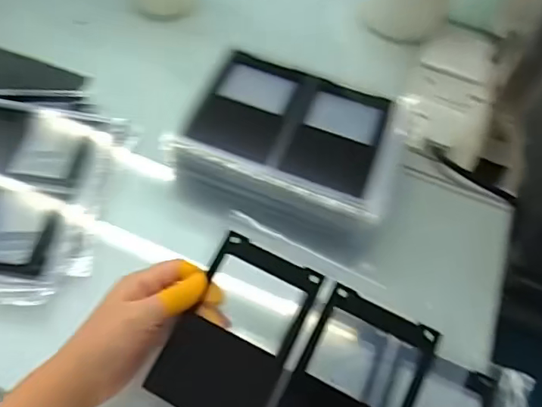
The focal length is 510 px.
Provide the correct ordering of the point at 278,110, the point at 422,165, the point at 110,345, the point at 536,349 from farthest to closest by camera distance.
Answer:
the point at 536,349, the point at 422,165, the point at 278,110, the point at 110,345

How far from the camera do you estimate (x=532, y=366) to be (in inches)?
50.17

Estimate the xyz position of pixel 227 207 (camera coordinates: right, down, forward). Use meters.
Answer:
(-0.046, 0.004, 0.548)

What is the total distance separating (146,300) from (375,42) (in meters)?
0.532

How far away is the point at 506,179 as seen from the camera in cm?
59.4

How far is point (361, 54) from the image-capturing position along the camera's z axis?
76.1 cm

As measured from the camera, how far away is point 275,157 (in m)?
0.513

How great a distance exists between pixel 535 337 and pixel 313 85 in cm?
108.2

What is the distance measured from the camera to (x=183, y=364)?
0.498 metres

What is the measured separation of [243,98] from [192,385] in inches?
11.60

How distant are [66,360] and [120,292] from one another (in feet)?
0.207

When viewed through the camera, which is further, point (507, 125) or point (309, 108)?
point (507, 125)

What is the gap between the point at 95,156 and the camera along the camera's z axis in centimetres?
54.0

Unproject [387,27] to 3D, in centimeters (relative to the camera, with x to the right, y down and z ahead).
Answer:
(16.5, -24.7, 71.8)

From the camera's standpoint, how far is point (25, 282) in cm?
46.2

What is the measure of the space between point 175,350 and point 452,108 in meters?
0.443

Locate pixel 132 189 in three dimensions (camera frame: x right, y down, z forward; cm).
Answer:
(-14.5, -1.5, 54.0)

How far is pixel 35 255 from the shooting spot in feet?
1.552

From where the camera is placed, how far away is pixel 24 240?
475mm

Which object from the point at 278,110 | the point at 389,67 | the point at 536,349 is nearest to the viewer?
the point at 278,110

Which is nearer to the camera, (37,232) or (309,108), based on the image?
(37,232)

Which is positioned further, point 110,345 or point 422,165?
point 422,165

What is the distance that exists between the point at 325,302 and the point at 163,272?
131 mm
